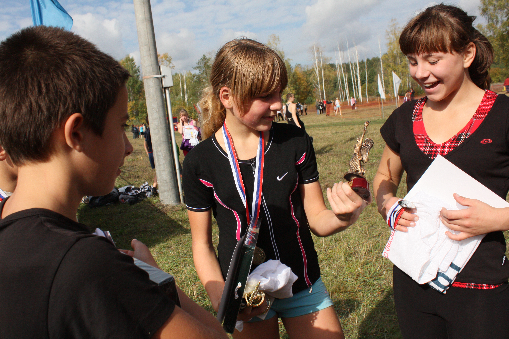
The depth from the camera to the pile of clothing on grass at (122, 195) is 165.4 inches.
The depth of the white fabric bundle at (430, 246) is 39.8 inches.
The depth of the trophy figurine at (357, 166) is 36.1 inches.
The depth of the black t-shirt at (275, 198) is 42.7 inches.
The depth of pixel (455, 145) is 40.7 inches.
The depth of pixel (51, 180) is 27.1 inches.
